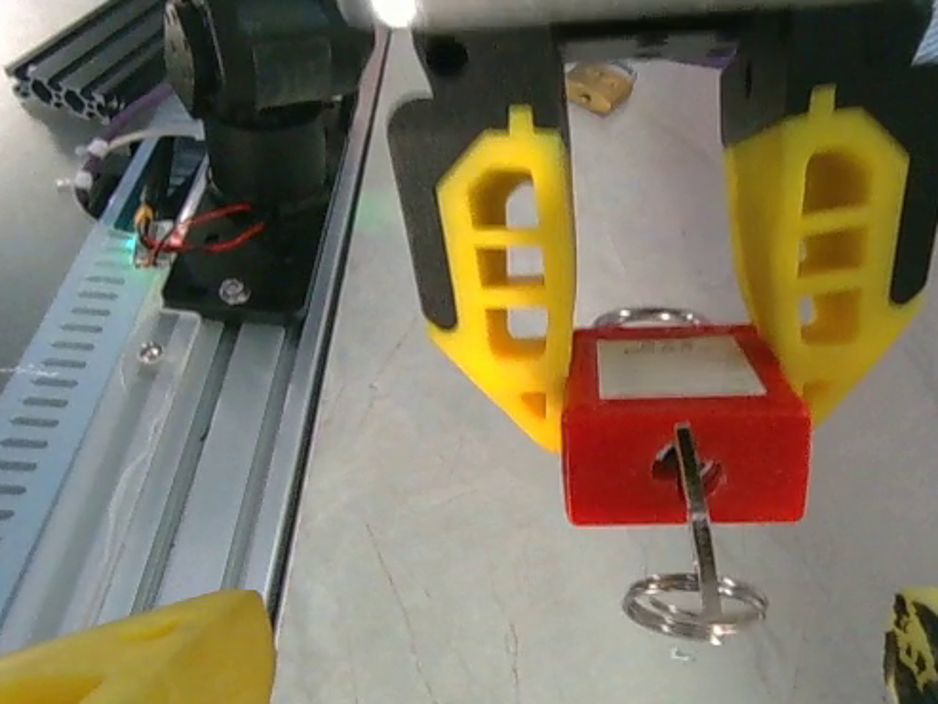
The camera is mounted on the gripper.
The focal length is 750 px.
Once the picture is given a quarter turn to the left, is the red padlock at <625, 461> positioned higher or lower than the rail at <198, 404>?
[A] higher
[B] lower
A
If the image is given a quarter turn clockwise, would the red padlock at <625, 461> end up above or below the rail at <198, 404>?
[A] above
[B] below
B
